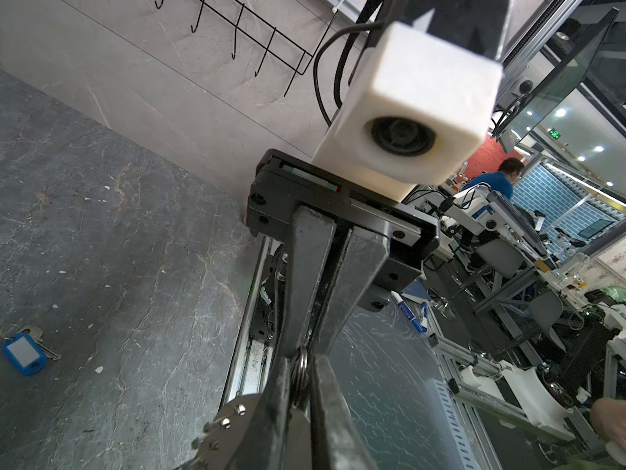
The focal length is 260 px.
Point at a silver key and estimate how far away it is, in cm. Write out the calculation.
Pixel: (34, 331)
Edges: (25, 325), (60, 358)
Size in pixels = √((60 − 25)² + (358 − 325)²) = 48 px
Actual size ≈ 5.5 cm
Depth = focal length × actual size / size in pixels = 260 × 5.5 / 48 = 29.8 cm
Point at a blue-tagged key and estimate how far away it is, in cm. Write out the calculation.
Pixel: (26, 356)
Edges: (10, 337), (38, 371)
Size in pixels = √((38 − 10)² + (371 − 337)²) = 44 px
Actual size ≈ 4.8 cm
Depth = focal length × actual size / size in pixels = 260 × 4.8 / 44 = 28.4 cm
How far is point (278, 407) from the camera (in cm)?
6.9
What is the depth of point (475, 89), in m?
0.06
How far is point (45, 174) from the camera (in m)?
0.45
